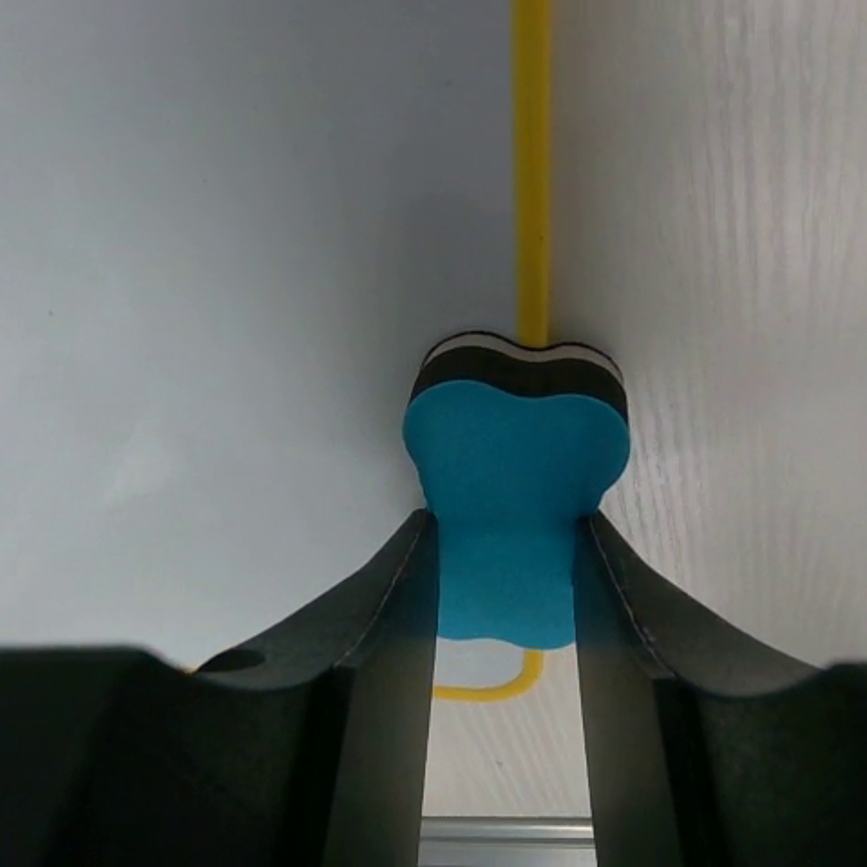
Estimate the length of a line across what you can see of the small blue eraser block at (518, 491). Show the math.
Physical span ~ 3.5 cm
Edges: (420, 479), (600, 502)
Span in pixels = sqrt((600 - 420)**2 + (502 - 479)**2) = 181 px
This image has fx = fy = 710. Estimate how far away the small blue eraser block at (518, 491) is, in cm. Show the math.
Distance from the camera = focal length * physical span / span in pixels = 710 * 3.5 / 181 = 13.7 cm
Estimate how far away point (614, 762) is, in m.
0.08
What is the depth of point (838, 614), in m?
0.18
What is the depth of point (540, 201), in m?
0.12
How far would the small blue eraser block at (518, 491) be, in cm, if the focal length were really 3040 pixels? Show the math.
Distance from the camera = focal length * physical span / span in pixels = 3040 * 3.5 / 181 = 58.8 cm
